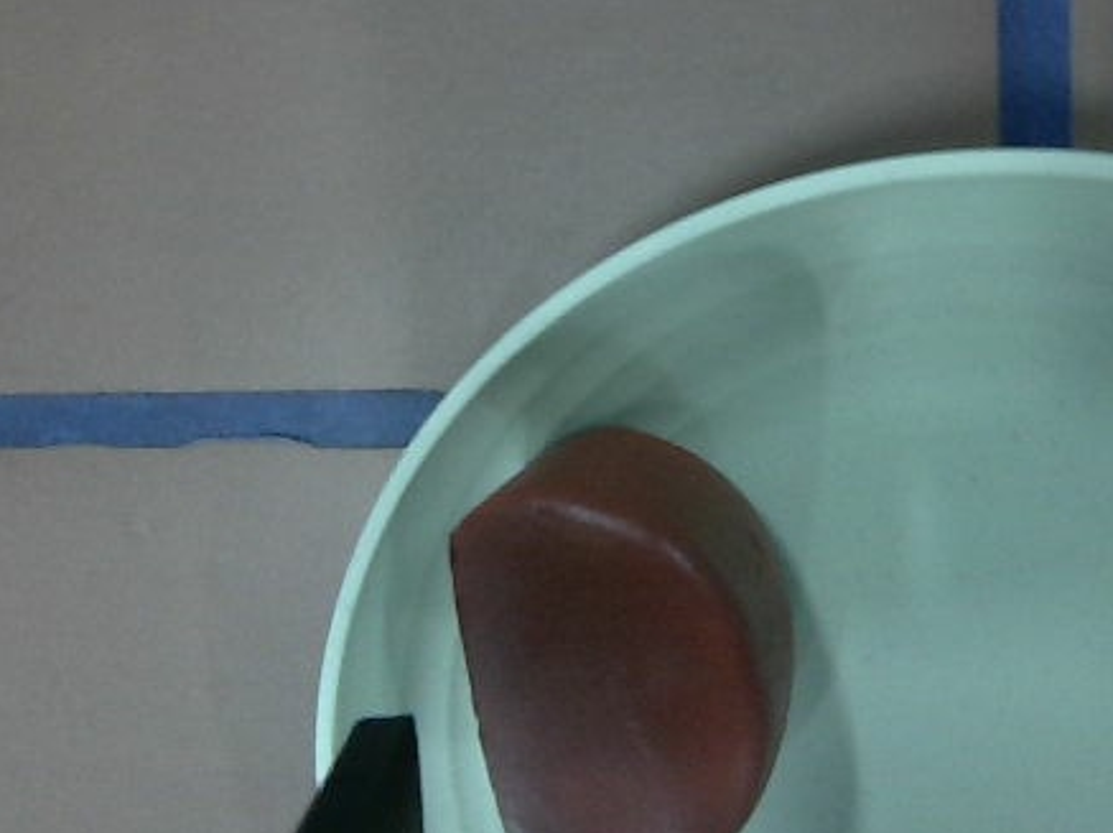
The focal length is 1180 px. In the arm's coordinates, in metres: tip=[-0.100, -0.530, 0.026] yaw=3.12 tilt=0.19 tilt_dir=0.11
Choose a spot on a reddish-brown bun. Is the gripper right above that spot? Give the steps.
Reddish-brown bun: pixel (617, 689)
Where the gripper would land: (765, 746)
Offset right in the image ≈ -0.018 m
Offset up in the image ≈ 0.011 m
Image right, in the arm's axes = (cos(yaw), sin(yaw)) = (cos(3.12), sin(3.12)) = (-1.000, 0.022)
Image up, in the arm's axes = (-sin(yaw), cos(yaw)) = (-0.022, -1.000)
Move = offset right × image right + offset up × image up = -0.018 × (-1.000, 0.022) + 0.011 × (-0.022, -1.000) = (0.018, -0.011) m
Target = tip + move = (-0.100, -0.530) + (0.018, -0.011) = (-0.082, -0.541) m
Distance to move = √(0.018² + (-0.011)²) = 0.021 m
Lined up (within 0.02 m)? 0.021 ≥ 0.02, so no
